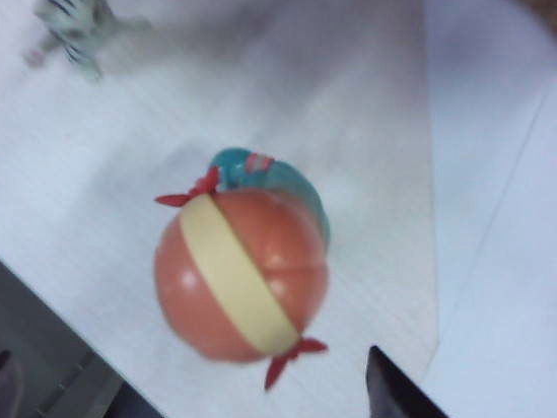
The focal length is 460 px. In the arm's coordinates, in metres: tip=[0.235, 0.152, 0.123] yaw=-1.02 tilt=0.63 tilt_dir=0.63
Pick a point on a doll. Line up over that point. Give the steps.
Doll: pixel (242, 273)
Spot straight below the gripper: (199, 346)
Offset right in the image: about 0.010 m
Offset up in the image: about 0.016 m
Image right, in the arm's axes = (cos(yaw), sin(yaw)) = (cos(-1.02), sin(-1.02)) = (0.523, -0.852)
Image up, in the arm's axes = (-sin(yaw), cos(yaw)) = (0.852, 0.523)
Move = offset right * image right + offset up * image up = 0.010 * (0.523, -0.852) + 0.016 * (0.852, 0.523) = (0.019, 0.000) m
New position = tip + move = (0.235, 0.152) + (0.019, 0.000) = (0.254, 0.152) m
Distance to move = sqrt(0.019^2 + 0.000^2) = 0.019 m
Lined up to begin with (within 0.02 m)? 0.019 < 0.02, so yes
